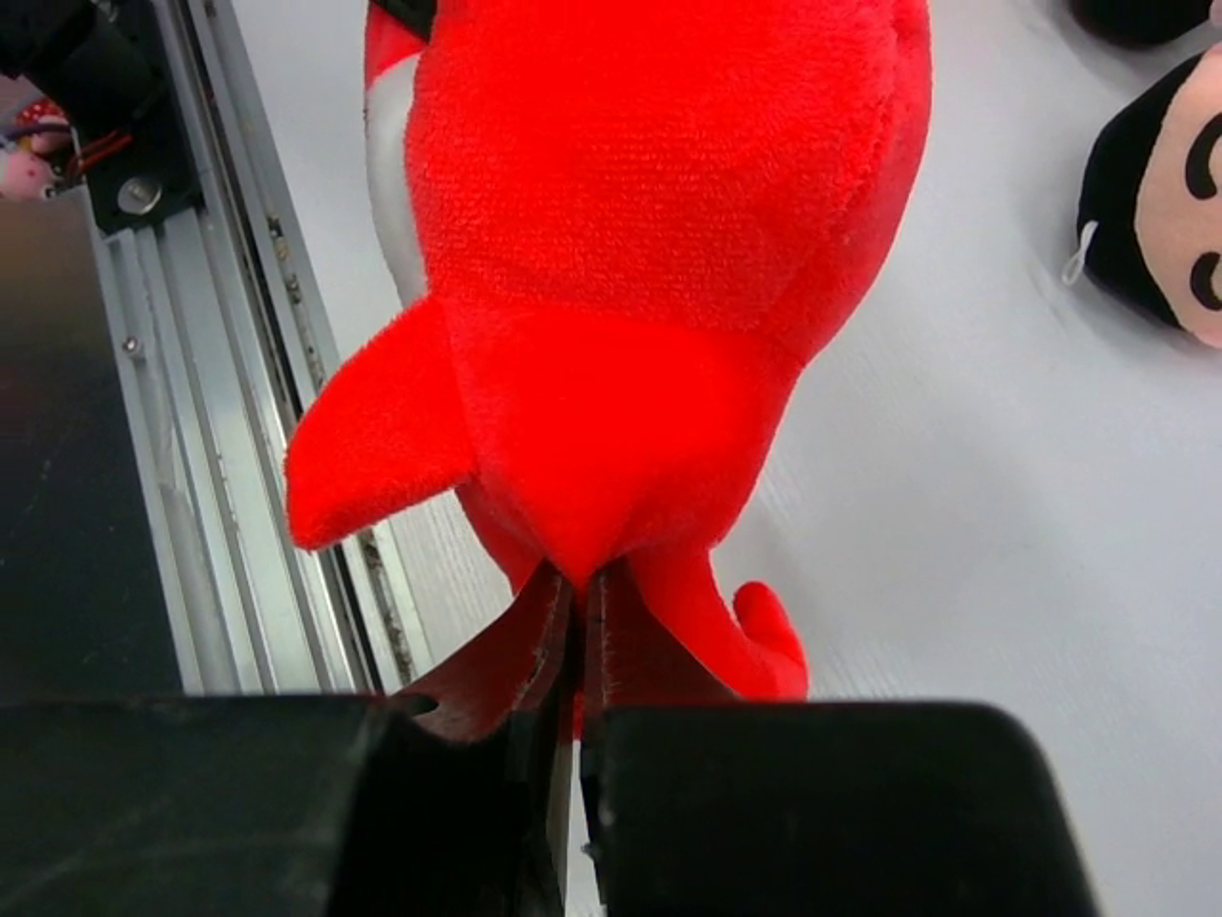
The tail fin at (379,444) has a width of 3.1 centimetres.
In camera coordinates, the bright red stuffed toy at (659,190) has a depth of 11.7 centimetres.
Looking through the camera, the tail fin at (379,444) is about 12.9 centimetres away.
